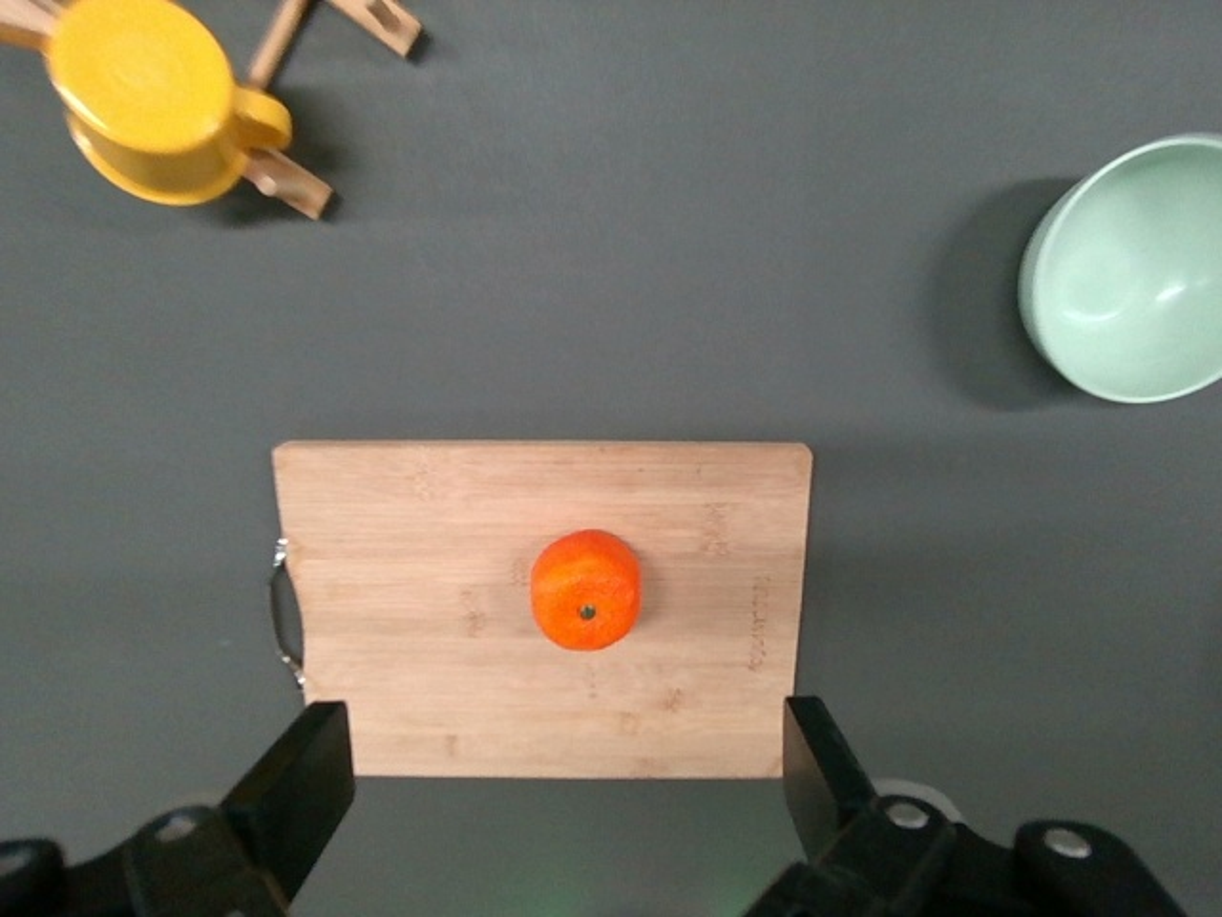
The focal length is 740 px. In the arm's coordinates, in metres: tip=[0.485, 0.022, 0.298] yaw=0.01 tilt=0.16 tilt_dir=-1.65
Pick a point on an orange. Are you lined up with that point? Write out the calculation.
Orange: at (587, 574)
Going straight down, the gripper lands at: (605, 447)
Error right in the picture ≈ -0.011 m
Error up in the picture ≈ -0.061 m
Picture right, in the arm's axes = (cos(yaw), sin(yaw)) = (cos(0.01), sin(0.01)) = (1.000, 0.010)
Picture up, in the arm's axes = (-sin(yaw), cos(yaw)) = (-0.010, 1.000)
Move = error right × picture right + error up × picture up = -0.011 × (1.000, 0.010) + (-0.061) × (-0.010, 1.000) = (-0.010, -0.061) m
Goal = tip + move = (0.485, 0.022) + (-0.010, -0.061) = (0.475, -0.039) m
Length of the move = √((-0.010)² + (-0.061)²) = 0.062 m
Lined up (within 0.02 m)? 0.062 ≥ 0.02, so no
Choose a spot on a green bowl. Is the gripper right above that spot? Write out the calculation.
Green bowl: at (1121, 262)
Going straight down, the gripper lands at: (605, 447)
Error right in the picture ≈ 0.302 m
Error up in the picture ≈ 0.103 m
Picture right, in the arm's axes = (cos(yaw), sin(yaw)) = (cos(0.01), sin(0.01)) = (1.000, 0.010)
Picture up, in the arm's axes = (-sin(yaw), cos(yaw)) = (-0.010, 1.000)
Move = error right × picture right + error up × picture up = 0.302 × (1.000, 0.010) + 0.103 × (-0.010, 1.000) = (0.301, 0.106) m
Goal = tip + move = (0.485, 0.022) + (0.301, 0.106) = (0.786, 0.128) m
Length of the move = √(0.301² + 0.106²) = 0.319 m
Lined up (within 0.02 m)? 0.319 ≥ 0.02, so no
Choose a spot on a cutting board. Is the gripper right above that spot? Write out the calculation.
Cutting board: at (417, 539)
Going straight down, the gripper lands at: (605, 447)
Error right in the picture ≈ -0.122 m
Error up in the picture ≈ -0.058 m
Picture right, in the arm's axes = (cos(yaw), sin(yaw)) = (cos(0.01), sin(0.01)) = (1.000, 0.010)
Picture up, in the arm's axes = (-sin(yaw), cos(yaw)) = (-0.010, 1.000)
Move = error right × picture right + error up × picture up = -0.122 × (1.000, 0.010) + (-0.058) × (-0.010, 1.000) = (-0.121, -0.059) m
Goal = tip + move = (0.485, 0.022) + (-0.121, -0.059) = (0.364, -0.037) m
Length of the move = √((-0.121)² + (-0.059)²) = 0.135 m
Lined up (within 0.02 m)? 0.135 ≥ 0.02, so no
